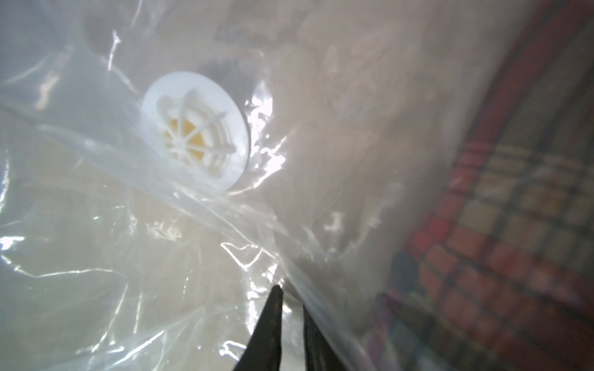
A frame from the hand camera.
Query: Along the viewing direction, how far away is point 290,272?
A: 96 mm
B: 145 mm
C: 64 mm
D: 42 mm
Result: A
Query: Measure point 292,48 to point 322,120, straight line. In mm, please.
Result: 28 mm.
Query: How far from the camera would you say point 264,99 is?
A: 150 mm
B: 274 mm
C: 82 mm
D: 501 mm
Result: C
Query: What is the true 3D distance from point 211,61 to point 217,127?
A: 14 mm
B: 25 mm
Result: B
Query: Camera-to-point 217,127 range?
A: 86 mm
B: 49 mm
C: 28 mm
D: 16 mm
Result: A
